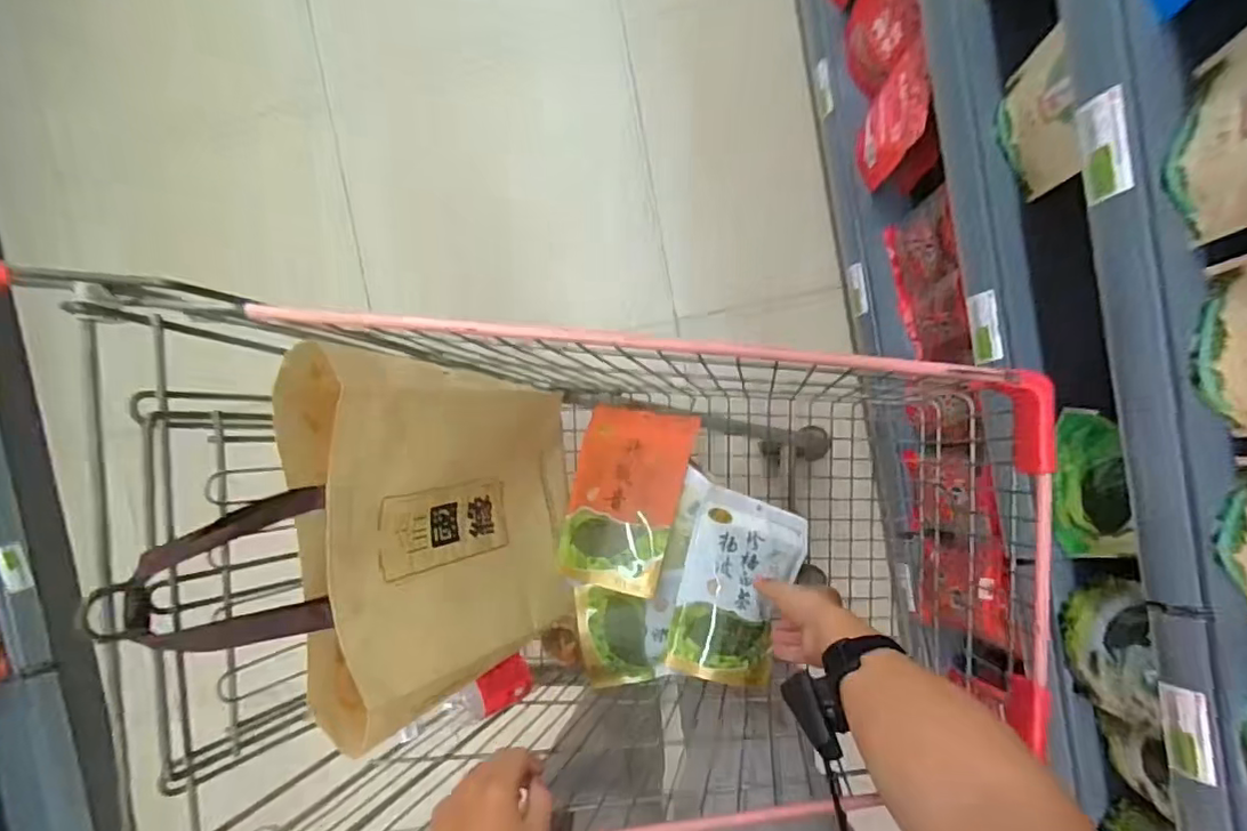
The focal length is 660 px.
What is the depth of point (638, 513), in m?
0.764
